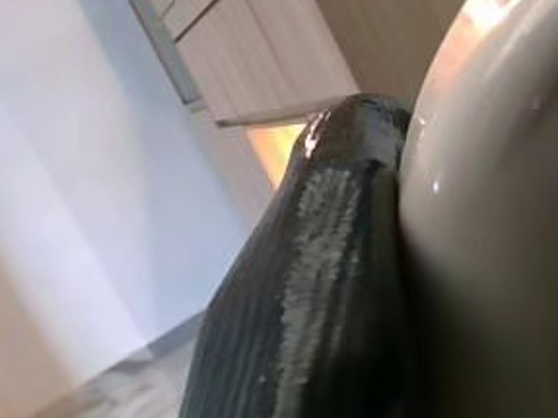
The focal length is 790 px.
Please determine how far apart the surface at (533,385) and the surface at (539,137) are. Give it in meters. Just the number.
0.024
Please report the distance between the lens and the surface at (533,385). Give it in meters. Just the number.
0.070
What distance separates the surface at (434,142) from the surface at (496,263) (meters)? Just the number.
0.011
Give the depth of the surface at (496,263) relative to the camera. Give it in meters. Just the number.
0.064
